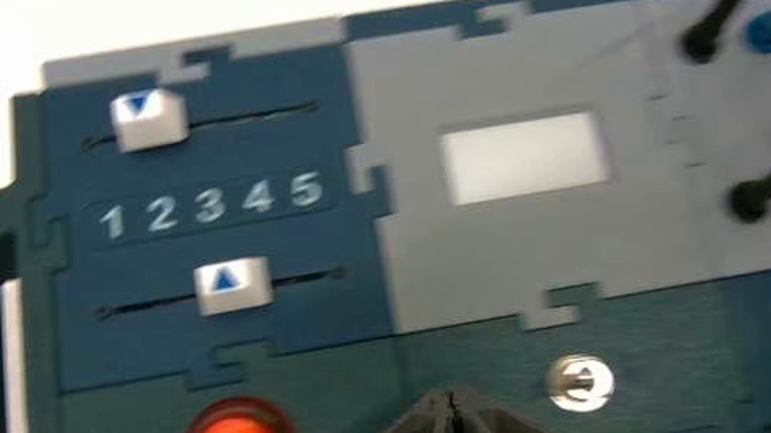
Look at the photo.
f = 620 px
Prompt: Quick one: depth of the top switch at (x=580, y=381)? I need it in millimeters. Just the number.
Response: 179

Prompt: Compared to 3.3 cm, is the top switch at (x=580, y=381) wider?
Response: no

